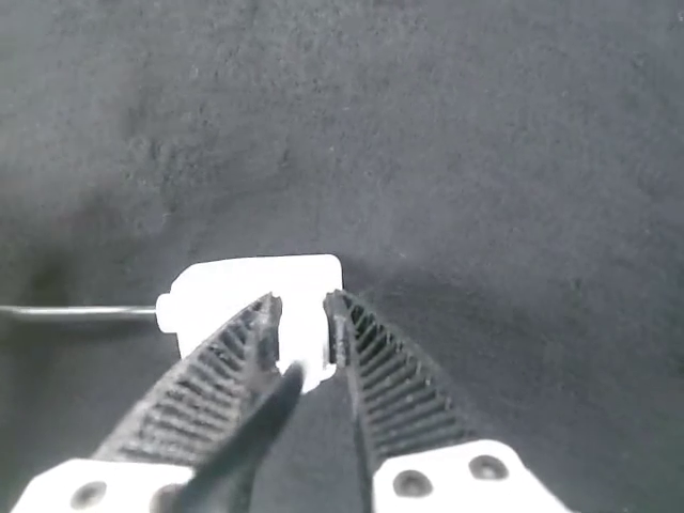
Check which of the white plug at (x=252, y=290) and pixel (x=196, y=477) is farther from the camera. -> the white plug at (x=252, y=290)
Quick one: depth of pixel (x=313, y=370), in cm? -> 12.1 cm
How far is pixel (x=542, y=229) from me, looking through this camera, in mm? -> 137 mm
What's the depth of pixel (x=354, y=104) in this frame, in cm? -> 13.9 cm
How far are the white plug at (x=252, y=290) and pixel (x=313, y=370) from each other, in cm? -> 3.3 cm
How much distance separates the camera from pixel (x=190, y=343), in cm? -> 13.9 cm
